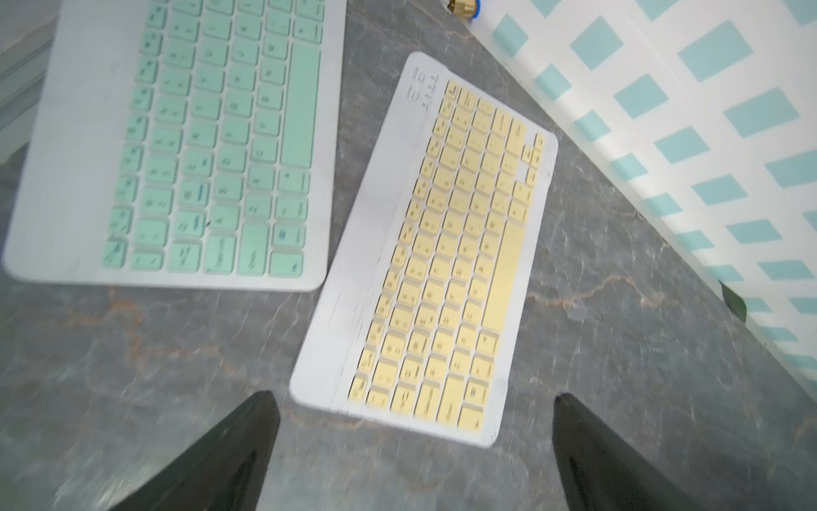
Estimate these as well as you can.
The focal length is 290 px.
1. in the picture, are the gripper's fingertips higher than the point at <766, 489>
Yes.
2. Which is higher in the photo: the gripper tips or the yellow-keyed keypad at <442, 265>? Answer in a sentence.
In the photo, the yellow-keyed keypad at <442, 265> appears higher than the gripper tips.
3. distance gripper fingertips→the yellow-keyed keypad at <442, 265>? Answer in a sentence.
It measures 12.3 centimetres.
